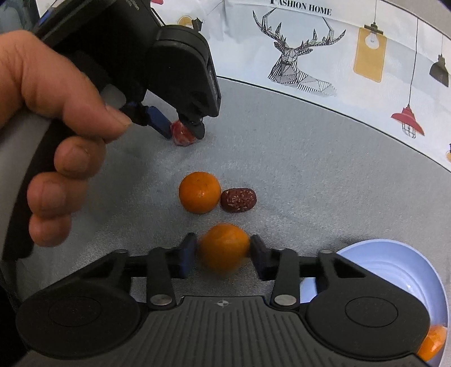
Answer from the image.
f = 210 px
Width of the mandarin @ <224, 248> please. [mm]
31 millimetres

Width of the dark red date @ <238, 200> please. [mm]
22 millimetres

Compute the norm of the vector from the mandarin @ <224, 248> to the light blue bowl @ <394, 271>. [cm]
16.3 centimetres

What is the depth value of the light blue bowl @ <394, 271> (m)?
0.136 metres

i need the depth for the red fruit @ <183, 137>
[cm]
22.7 centimetres

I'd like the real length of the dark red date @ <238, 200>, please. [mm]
33 millimetres

